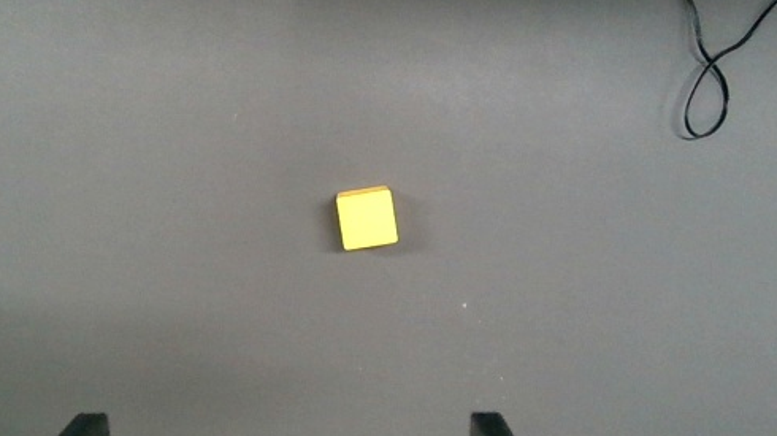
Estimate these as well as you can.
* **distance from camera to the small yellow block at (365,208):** 56.6 centimeters
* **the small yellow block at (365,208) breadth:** 5.1 centimeters
